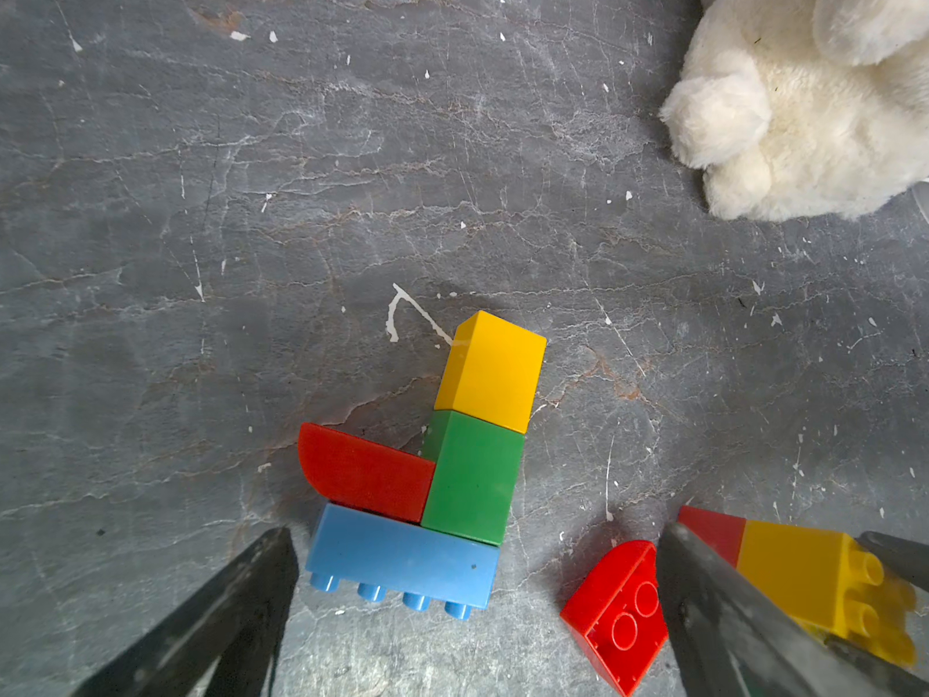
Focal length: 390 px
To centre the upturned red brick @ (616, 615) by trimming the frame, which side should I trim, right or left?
left
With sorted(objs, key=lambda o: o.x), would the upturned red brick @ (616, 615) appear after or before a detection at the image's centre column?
after
